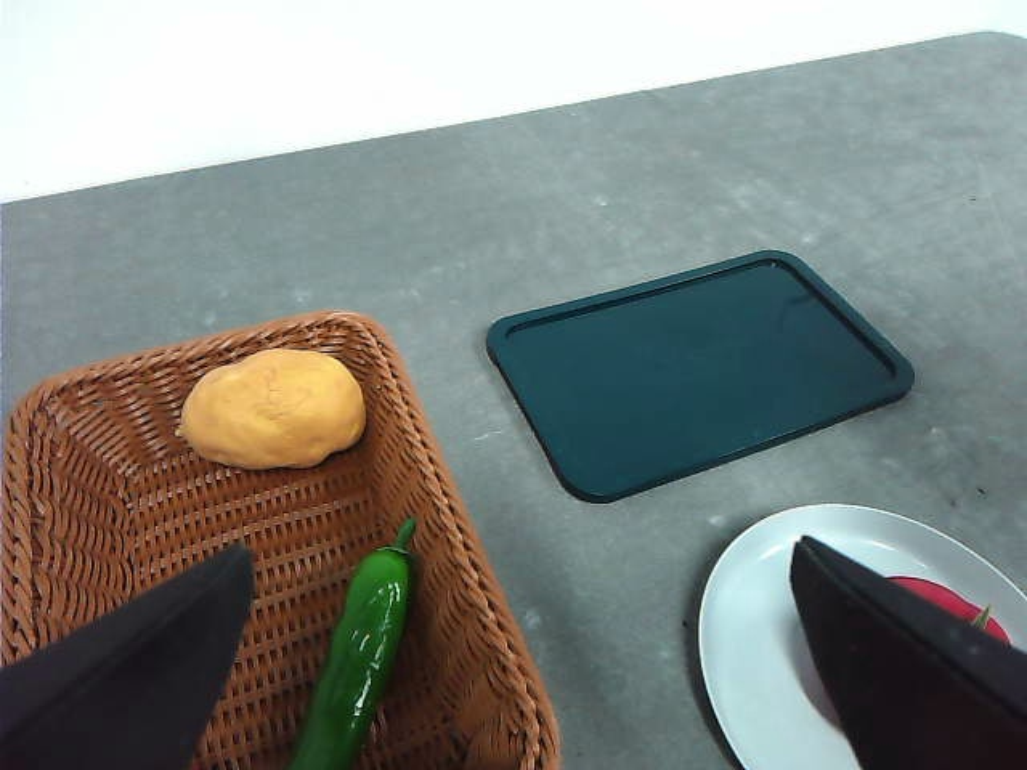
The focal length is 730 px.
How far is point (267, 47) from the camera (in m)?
0.617
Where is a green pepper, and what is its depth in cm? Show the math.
Position in the image: (357, 647)
Opposite edges: (333, 638), (394, 658)
Apparent span = √((394 − 333)² + (658 − 638)²) = 64 px
Real span ≈ 2.9 cm
Distance = focal length × real span ÷ apparent span = 730 × 2.9 ÷ 64 = 33.1 cm
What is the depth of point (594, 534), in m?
0.424
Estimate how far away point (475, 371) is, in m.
0.508
